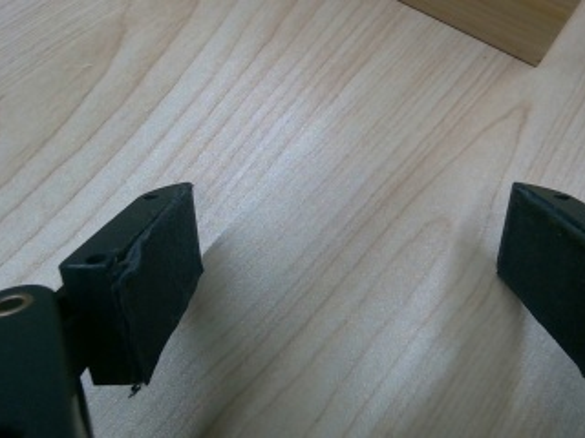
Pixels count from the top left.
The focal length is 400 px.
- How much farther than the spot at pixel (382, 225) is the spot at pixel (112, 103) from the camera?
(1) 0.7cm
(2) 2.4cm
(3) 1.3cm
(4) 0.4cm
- 2
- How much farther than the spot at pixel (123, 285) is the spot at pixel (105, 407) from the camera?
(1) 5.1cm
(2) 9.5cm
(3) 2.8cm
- 3
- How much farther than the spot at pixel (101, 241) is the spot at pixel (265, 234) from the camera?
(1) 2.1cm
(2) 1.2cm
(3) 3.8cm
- 3
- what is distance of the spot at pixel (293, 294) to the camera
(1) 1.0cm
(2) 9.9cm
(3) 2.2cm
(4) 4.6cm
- 2
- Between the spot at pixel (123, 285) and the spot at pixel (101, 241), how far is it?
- 1.0cm
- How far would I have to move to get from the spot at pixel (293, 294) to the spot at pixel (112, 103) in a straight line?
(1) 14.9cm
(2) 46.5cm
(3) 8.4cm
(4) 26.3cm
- 3
